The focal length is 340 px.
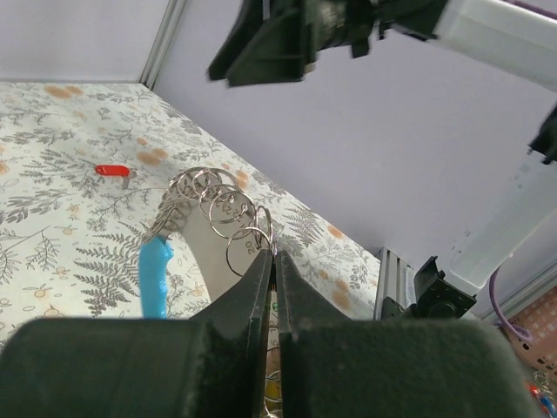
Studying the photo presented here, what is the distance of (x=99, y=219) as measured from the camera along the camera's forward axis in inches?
16.47

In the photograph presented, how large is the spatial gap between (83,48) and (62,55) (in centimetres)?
4.8

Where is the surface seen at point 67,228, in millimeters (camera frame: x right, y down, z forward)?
(-243, 17, 382)

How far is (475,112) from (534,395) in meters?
0.56

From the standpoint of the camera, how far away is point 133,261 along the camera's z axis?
0.40 meters

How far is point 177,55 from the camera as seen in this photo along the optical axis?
83.8cm

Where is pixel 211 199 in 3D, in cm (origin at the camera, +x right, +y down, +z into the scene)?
(-3.1, -0.6, 15.4)

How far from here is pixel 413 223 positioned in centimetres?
79.8

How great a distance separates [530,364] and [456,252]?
0.50 metres

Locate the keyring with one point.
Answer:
(218, 198)

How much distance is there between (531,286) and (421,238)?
0.25 meters

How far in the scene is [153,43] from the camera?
82.1cm

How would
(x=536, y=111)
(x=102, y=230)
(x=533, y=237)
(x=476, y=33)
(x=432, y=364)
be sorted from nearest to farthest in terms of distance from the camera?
1. (x=432, y=364)
2. (x=476, y=33)
3. (x=102, y=230)
4. (x=536, y=111)
5. (x=533, y=237)

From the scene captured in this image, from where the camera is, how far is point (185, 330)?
0.111ft

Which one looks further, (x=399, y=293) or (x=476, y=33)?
(x=399, y=293)

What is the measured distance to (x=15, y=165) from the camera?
413 millimetres

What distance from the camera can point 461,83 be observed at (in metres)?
0.67

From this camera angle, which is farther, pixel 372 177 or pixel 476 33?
pixel 372 177
